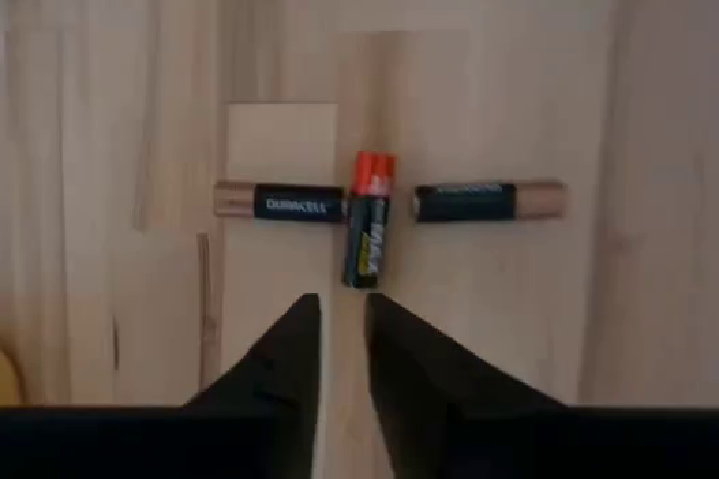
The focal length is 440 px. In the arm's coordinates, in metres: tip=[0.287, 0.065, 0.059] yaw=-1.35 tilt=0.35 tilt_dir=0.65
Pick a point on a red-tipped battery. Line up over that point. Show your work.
Red-tipped battery: at (367, 240)
Spot straight below the gripper: (347, 285)
Error right in the picture ≈ 0.007 m
Error up in the picture ≈ 0.016 m
Picture right, in the arm's axes = (cos(yaw), sin(yaw)) = (cos(-1.35), sin(-1.35)) = (0.219, -0.976)
Picture up, in the arm's axes = (-sin(yaw), cos(yaw)) = (0.976, 0.219)
Move = error right × picture right + error up × picture up = 0.007 × (0.219, -0.976) + 0.016 × (0.976, 0.219) = (0.017, -0.003) m
New position = tip + move = (0.287, 0.065) + (0.017, -0.003) = (0.304, 0.062) m
Length of the move = √(0.017² + (-0.003)²) = 0.017 m
Already lined up (within 0.02 m)? 0.017 < 0.02, so yes
